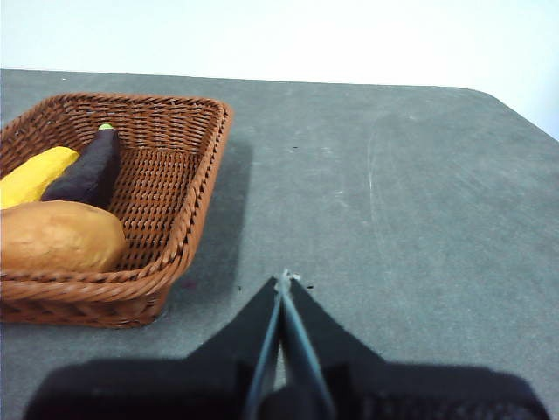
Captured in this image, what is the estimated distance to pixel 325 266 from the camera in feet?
1.036

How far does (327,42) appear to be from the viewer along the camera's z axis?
690 millimetres

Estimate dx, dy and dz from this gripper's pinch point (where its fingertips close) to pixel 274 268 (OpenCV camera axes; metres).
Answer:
(-0.009, 0.021, 0.176)

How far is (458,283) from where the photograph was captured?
0.309m

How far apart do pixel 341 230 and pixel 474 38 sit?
543 mm

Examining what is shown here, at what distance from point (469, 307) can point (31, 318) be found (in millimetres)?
294

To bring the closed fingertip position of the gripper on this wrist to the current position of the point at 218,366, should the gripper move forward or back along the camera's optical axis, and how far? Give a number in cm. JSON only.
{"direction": "back", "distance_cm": 7.7}

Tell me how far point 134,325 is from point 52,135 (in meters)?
0.240

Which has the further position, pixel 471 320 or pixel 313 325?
pixel 471 320

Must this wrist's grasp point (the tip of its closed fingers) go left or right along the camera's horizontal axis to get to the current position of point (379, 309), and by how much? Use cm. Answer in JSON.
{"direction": "right", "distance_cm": 6.7}

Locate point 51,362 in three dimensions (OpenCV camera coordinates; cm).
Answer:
(-13.9, 9.1, 23.3)

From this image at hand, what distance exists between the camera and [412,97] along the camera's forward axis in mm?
679

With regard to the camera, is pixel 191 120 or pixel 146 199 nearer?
pixel 146 199

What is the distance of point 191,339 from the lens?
0.253m

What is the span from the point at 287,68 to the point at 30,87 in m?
0.414

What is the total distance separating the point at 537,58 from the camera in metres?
0.715

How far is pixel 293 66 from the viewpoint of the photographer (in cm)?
70.9

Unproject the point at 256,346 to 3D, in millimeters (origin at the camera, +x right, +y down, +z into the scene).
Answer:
(-6, 29, 83)

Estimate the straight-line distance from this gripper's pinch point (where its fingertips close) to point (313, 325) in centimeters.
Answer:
4.1

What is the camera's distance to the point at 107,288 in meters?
0.205

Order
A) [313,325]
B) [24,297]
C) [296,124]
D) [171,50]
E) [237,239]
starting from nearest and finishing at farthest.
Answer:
1. [313,325]
2. [24,297]
3. [237,239]
4. [296,124]
5. [171,50]

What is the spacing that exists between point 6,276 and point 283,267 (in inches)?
7.05

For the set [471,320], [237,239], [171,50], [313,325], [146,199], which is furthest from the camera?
[171,50]

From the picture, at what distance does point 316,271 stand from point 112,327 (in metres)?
0.149

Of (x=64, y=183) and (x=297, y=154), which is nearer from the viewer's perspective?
(x=64, y=183)

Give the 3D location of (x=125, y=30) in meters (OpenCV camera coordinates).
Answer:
(-0.269, -0.298, 0.660)

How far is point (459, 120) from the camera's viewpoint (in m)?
0.601
